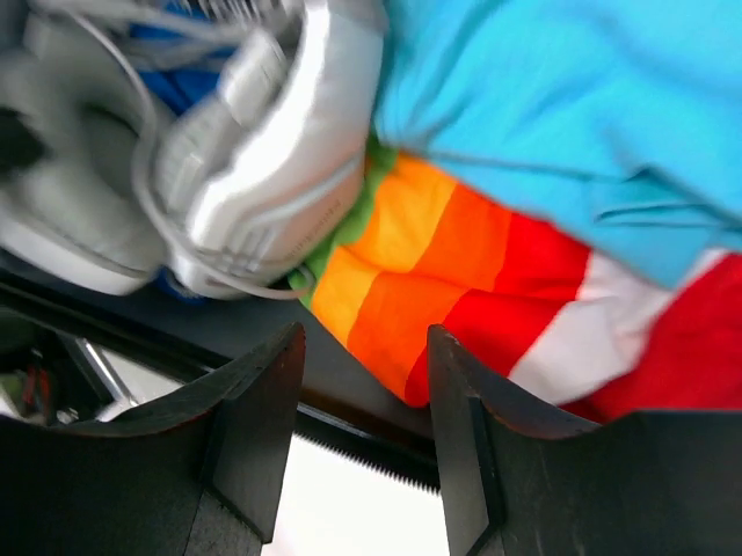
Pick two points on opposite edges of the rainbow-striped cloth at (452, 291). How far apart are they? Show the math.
Physical size ≈ 15.0 cm
Endpoints: (317, 248), (644, 353)
Size in pixels = √((644 − 317)² + (353 − 248)²) = 343 px
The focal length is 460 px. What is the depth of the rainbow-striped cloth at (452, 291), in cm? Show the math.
Depth = focal length × physical size ÷ size in pixels = 460 × 15.0 ÷ 343 = 20.1 cm
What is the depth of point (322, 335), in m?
0.218
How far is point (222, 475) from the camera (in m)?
0.075
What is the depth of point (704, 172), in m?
0.140
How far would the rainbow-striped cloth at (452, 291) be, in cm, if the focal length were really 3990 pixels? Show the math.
Depth = focal length × physical size ÷ size in pixels = 3990 × 15.0 ÷ 343 = 174.5 cm
